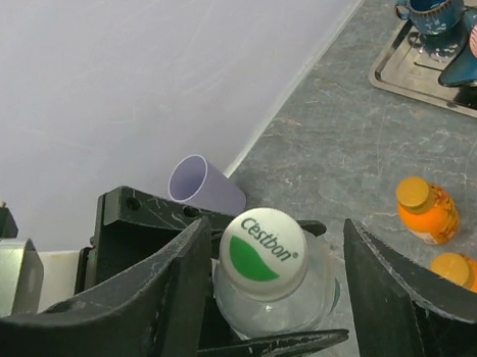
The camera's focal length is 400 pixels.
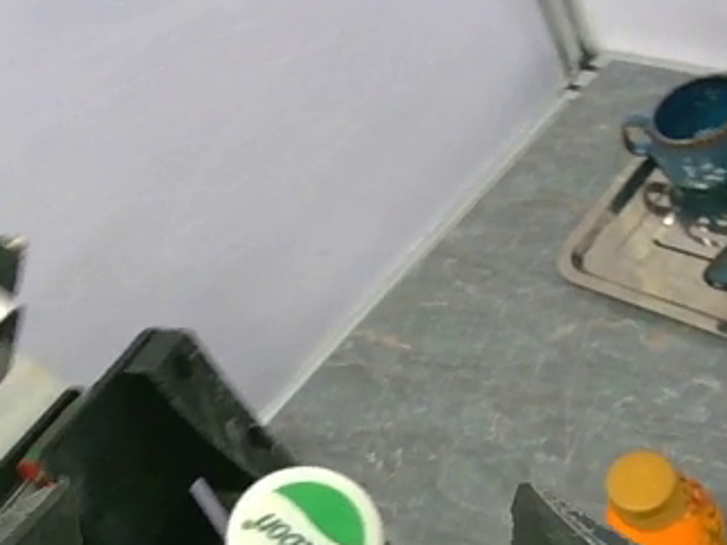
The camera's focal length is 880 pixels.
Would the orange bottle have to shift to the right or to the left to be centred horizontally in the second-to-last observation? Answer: left
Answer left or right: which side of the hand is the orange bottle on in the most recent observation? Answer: right
